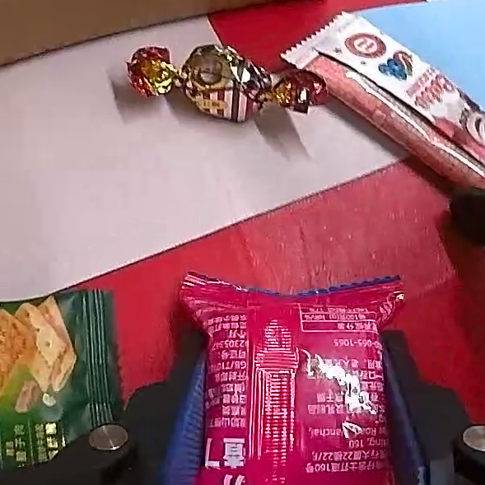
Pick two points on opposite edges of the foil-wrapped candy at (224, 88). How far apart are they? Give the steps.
Physical size ≈ 2.1 cm
Endpoints: (216, 116), (236, 52)
Apparent size = √((236 − 216)² + (116 − 52)²) = 67 px
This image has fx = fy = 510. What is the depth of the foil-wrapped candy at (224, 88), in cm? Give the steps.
Distance = focal length × physical size / apparent size = 510 × 2.1 / 67 = 16.0 cm
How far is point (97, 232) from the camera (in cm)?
13.6
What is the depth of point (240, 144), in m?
0.16
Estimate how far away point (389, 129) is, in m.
0.16
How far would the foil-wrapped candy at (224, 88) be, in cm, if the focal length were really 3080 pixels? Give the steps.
Distance = focal length × physical size / apparent size = 3080 × 2.1 / 67 = 96.5 cm
